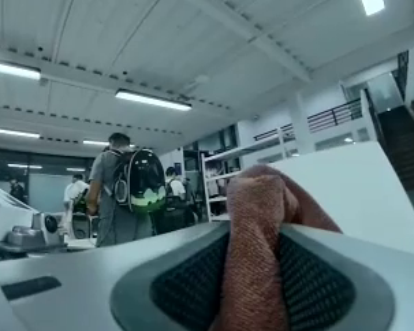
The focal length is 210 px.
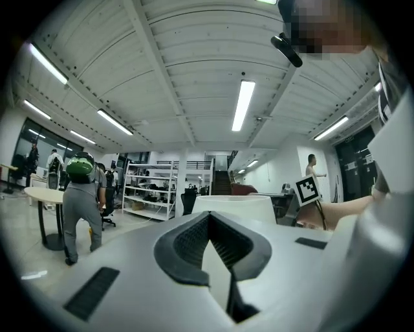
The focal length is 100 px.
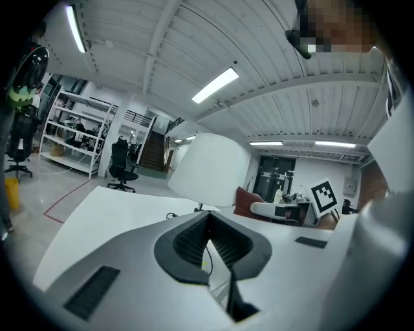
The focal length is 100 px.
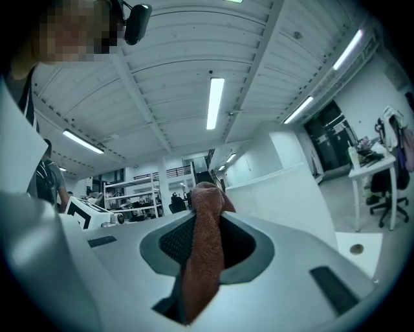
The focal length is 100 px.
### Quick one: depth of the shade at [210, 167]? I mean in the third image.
0.7 feet

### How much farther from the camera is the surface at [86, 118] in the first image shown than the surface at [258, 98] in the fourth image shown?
7.5 feet

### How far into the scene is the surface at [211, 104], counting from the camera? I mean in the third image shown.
8.5 feet

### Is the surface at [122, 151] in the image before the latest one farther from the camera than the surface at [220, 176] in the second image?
nope

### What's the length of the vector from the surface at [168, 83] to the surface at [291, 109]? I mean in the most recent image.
11.5 feet

